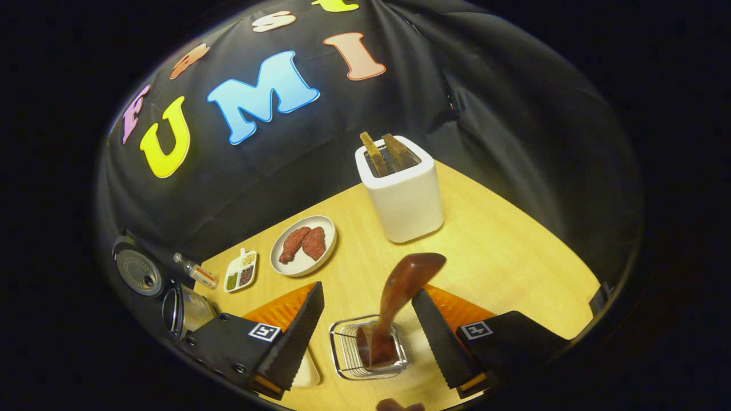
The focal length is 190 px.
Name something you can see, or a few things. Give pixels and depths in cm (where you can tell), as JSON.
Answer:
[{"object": "white toaster", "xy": [404, 194], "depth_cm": 27.5}, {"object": "wire chopstick holder", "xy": [342, 357]}]

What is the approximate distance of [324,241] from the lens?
44.0cm

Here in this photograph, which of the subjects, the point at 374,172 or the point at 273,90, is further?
the point at 273,90

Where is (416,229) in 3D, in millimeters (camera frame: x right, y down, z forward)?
(90, 41, 329)

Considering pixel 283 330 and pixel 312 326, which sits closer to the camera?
pixel 283 330

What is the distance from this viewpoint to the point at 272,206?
63.4 centimetres

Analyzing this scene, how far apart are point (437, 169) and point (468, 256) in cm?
33.0

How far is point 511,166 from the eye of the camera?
52.4 cm

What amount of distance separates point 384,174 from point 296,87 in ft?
1.732

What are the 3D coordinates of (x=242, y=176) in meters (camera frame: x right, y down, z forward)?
(-0.447, -0.137, 0.541)

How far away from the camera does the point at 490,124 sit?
0.519m

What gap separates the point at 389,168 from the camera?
28.2 centimetres

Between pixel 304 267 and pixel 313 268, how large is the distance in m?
0.040

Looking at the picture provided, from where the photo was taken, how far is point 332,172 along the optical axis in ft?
2.163

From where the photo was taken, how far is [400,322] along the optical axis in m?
0.228

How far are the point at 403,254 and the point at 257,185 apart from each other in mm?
563

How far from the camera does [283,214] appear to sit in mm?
665
